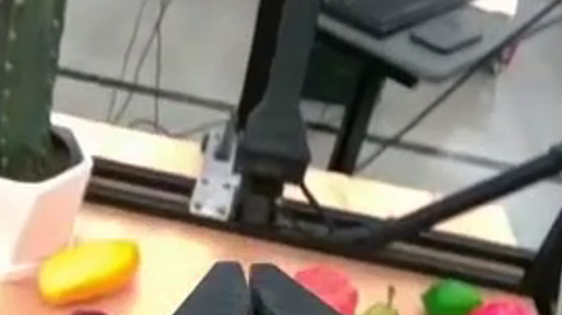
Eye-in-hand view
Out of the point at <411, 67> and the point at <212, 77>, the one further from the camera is the point at <212, 77>.
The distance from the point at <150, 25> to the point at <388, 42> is 2.2 m.
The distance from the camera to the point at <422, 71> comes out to 1.2 m.
